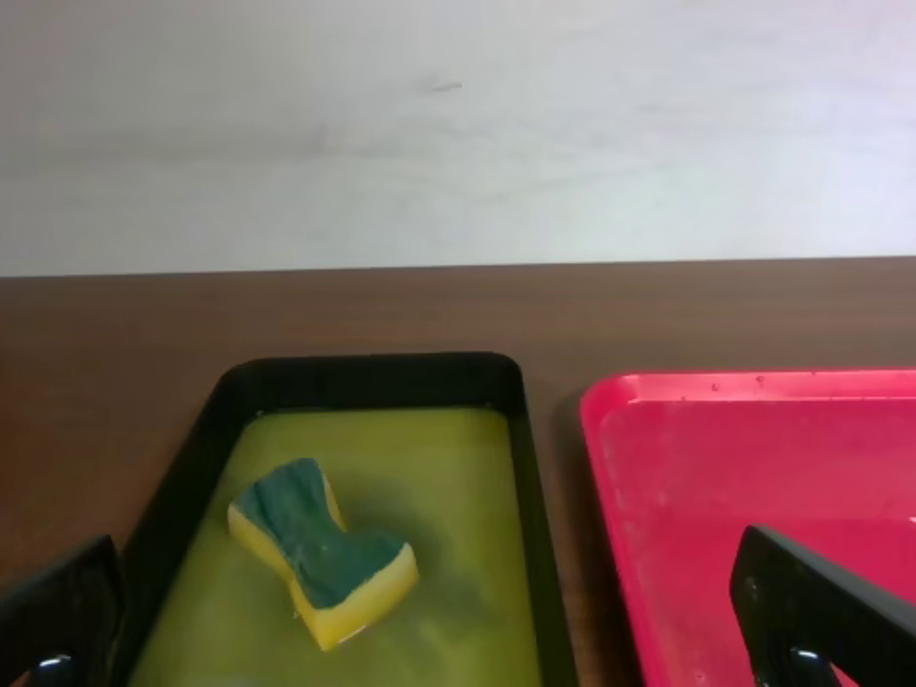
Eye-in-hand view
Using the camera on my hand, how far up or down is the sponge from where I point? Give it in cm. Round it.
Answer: down 13
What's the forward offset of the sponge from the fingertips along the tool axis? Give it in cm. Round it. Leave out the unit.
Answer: 12
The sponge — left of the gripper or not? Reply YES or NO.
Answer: YES
